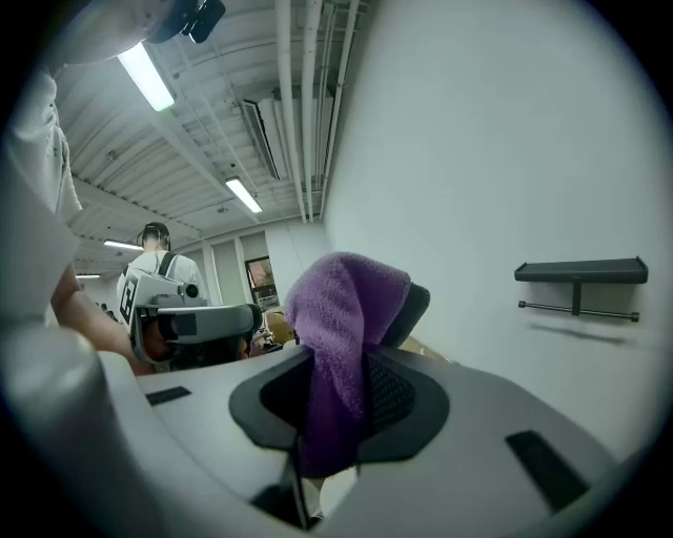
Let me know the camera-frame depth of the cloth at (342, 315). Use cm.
The camera is 9.3 cm from the cloth at (342, 315).
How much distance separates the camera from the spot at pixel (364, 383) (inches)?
I'd say 3.3 in.
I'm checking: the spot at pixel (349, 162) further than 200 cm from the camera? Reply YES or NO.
NO
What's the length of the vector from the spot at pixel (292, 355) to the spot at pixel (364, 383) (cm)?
It's about 4.6 cm.
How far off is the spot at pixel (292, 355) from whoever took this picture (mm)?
Close to 80 mm.
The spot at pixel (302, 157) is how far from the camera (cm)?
It's 167.5 cm away.
